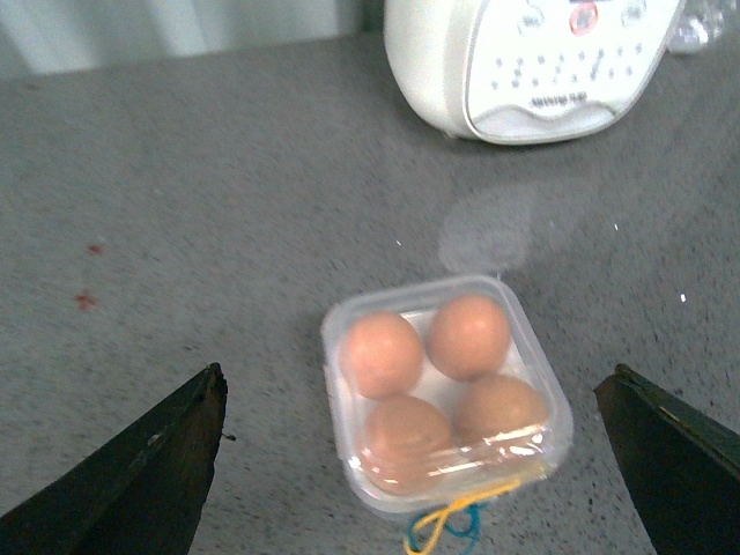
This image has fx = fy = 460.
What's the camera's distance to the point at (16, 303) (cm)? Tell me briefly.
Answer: 30.2 cm from the camera.
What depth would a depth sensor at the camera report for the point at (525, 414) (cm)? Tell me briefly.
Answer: Estimated at 19.0 cm.
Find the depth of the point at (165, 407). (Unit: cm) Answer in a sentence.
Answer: It's roughly 8.3 cm from the lens.
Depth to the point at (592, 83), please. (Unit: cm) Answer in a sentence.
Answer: I'd estimate 33.8 cm.
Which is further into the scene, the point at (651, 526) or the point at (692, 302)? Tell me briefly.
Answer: The point at (692, 302), by depth.
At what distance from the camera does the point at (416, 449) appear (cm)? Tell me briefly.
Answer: Roughly 18.5 cm.
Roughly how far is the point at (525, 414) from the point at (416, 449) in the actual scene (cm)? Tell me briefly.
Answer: roughly 4.7 cm
